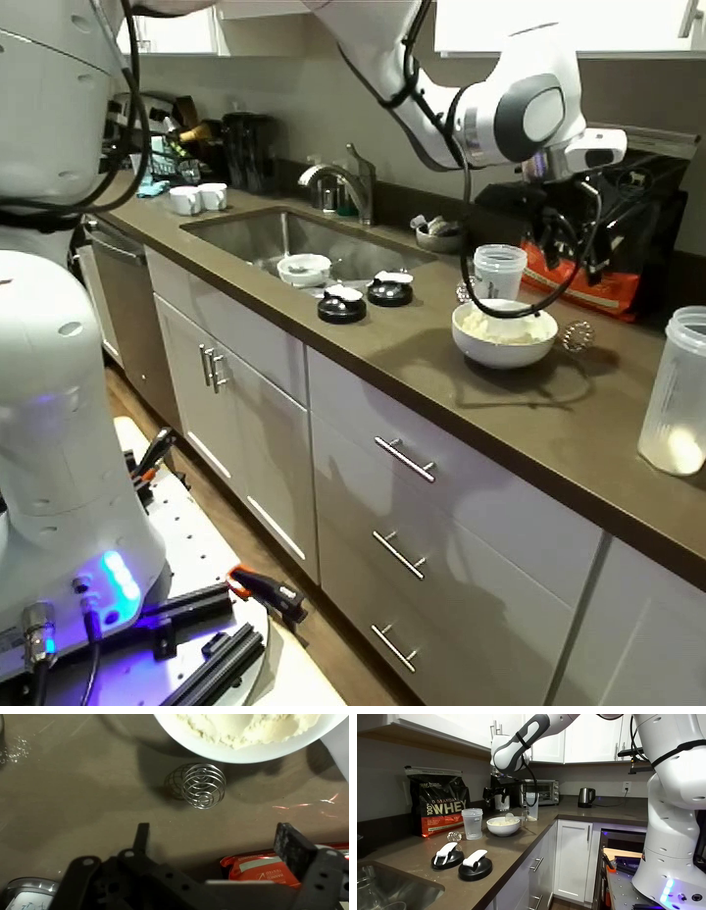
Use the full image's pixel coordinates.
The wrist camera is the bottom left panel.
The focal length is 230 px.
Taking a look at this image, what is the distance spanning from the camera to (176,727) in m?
0.192

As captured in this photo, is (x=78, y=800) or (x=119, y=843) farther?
(x=119, y=843)

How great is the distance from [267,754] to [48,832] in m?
0.355

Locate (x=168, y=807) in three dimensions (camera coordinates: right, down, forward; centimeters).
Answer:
(-0.9, -0.7, 33.3)

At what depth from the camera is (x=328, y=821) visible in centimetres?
33.0

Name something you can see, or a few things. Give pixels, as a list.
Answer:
- round metal wire ball (204, 785)

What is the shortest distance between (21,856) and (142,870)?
436 mm

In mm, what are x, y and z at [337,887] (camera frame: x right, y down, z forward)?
(60, 28, 87)

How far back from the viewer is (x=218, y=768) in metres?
0.286

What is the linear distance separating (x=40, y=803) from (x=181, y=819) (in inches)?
8.33

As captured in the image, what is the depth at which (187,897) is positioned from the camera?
0.080m

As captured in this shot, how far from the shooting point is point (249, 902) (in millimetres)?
87

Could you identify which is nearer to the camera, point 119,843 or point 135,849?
point 135,849

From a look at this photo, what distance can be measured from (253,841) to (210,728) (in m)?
0.226

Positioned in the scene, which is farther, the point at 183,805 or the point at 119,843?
the point at 119,843

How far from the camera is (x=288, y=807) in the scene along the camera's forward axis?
1.050ft

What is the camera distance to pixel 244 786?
0.301 m

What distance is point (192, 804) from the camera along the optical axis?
1.071 feet
